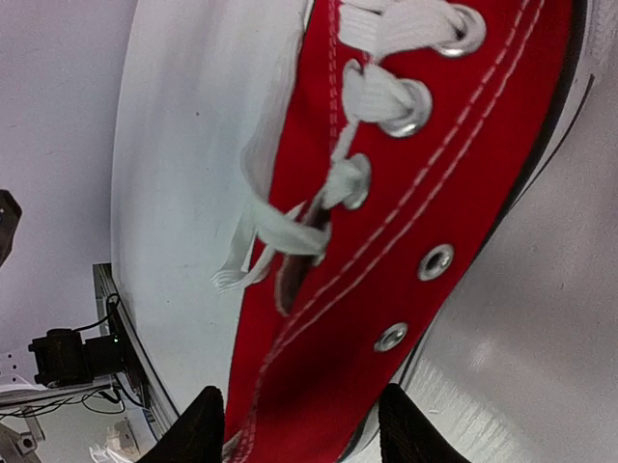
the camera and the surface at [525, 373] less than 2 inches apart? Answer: no
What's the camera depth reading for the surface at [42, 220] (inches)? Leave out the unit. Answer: 17.9
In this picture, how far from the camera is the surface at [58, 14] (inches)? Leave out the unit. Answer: 13.5
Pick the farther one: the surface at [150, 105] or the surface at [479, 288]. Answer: surface at [150, 105]
